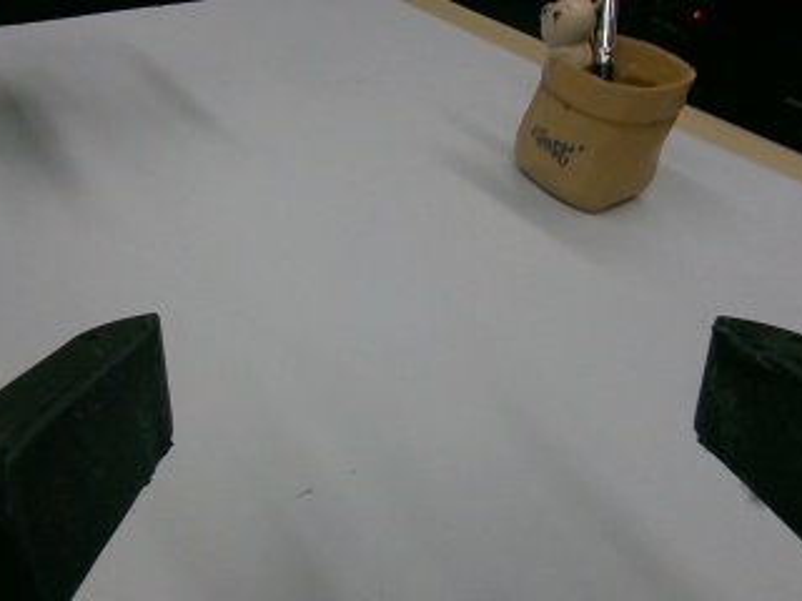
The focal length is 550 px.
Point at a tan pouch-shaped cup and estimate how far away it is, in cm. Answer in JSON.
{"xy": [597, 121], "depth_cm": 28.7}
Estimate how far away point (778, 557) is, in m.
0.18
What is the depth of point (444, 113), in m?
0.41
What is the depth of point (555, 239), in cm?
30.1
